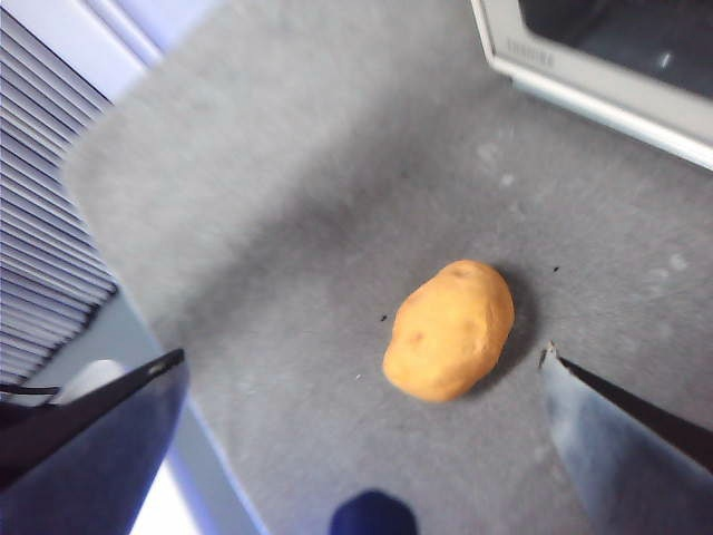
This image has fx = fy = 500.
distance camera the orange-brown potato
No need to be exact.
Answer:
Roughly 11 inches.
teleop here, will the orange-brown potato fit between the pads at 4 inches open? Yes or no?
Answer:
yes
